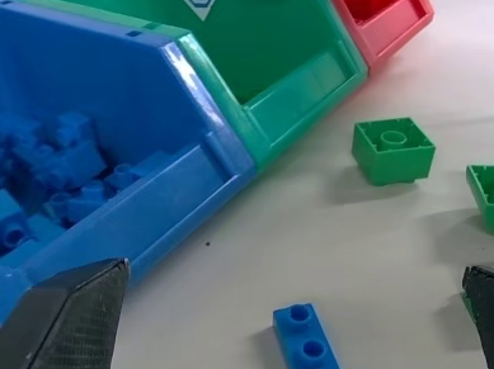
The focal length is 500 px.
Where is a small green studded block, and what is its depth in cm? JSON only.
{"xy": [394, 151], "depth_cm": 24.6}
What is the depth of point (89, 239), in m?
0.167
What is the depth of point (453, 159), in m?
0.278
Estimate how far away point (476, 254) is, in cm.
22.1
